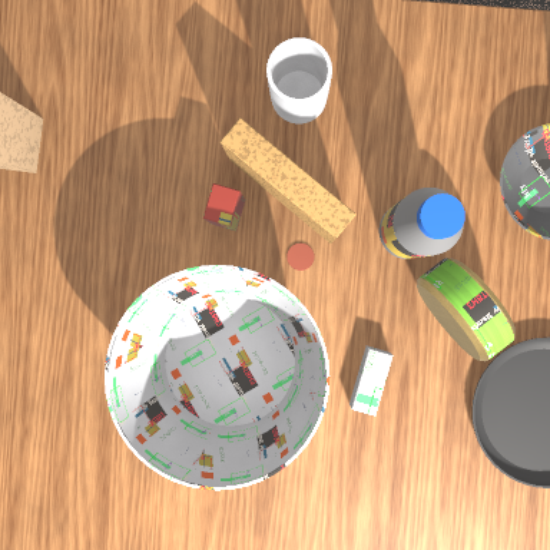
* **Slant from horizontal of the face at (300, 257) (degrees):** 0
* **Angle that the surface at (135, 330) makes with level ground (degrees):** 75
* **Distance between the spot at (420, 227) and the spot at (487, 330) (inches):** 4.0
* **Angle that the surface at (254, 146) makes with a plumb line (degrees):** 90
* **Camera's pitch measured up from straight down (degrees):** 2
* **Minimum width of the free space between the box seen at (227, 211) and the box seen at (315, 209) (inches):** 0.7
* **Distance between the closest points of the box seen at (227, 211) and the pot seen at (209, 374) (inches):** 1.5
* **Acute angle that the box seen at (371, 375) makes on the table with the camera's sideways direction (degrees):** 74
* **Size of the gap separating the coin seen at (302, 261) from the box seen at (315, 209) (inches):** 0.5
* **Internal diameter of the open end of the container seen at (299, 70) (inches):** 1.7
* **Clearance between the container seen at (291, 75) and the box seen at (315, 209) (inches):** 1.3
